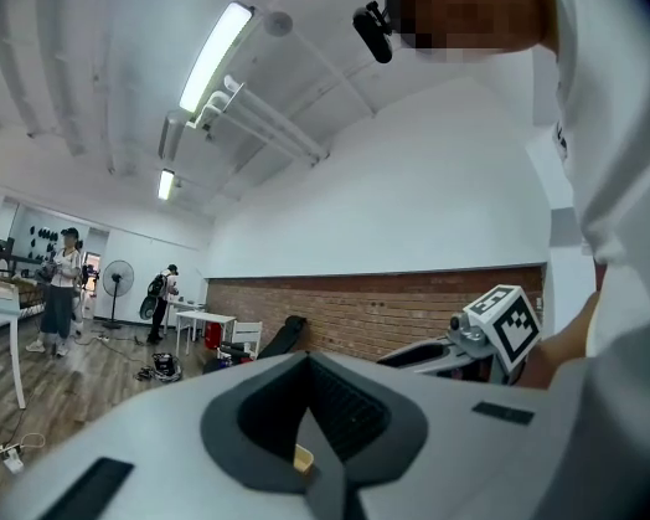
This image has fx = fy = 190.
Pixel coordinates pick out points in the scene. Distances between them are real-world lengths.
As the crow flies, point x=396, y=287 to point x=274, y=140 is 1.87 metres.
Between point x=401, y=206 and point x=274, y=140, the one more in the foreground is point x=401, y=206.
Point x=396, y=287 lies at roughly 1.37 metres from the camera.
